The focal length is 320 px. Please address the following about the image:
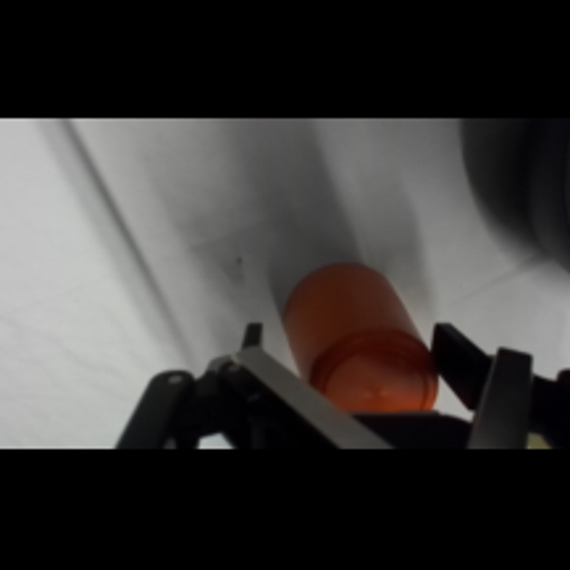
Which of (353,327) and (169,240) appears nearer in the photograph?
(353,327)

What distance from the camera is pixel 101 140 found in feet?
0.60

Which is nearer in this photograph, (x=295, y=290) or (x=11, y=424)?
(x=295, y=290)

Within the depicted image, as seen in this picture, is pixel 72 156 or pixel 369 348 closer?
pixel 369 348

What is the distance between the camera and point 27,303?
0.21 m

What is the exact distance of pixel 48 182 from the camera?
7.45 inches

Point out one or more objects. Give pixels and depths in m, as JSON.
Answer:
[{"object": "orange cup", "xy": [358, 337], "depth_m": 0.133}]

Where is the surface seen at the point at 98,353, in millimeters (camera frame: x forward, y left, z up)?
(220, 129, -48)

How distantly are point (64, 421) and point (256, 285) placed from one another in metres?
0.18

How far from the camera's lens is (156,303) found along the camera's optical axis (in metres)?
0.21

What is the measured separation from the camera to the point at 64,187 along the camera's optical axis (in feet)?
0.62

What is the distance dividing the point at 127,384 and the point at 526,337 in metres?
0.28

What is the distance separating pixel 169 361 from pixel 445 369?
0.17 m

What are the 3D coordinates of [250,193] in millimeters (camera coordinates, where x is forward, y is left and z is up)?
(191, 21, 55)

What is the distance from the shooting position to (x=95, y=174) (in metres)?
0.19

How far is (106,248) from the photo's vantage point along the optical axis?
200mm

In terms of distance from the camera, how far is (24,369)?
0.22 m

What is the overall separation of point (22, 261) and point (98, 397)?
10.6 cm
